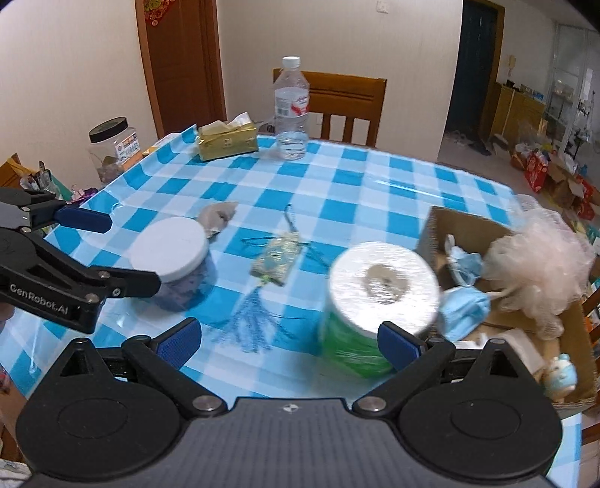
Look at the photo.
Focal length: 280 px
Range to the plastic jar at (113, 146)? 44.8 centimeters.
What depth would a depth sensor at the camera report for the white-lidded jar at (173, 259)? 28.1 centimeters.
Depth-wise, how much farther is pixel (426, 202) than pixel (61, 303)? 37.4 centimeters.
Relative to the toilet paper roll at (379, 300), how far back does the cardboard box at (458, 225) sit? 12.0 centimeters.
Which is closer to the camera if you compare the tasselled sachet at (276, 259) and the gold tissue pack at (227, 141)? The tasselled sachet.
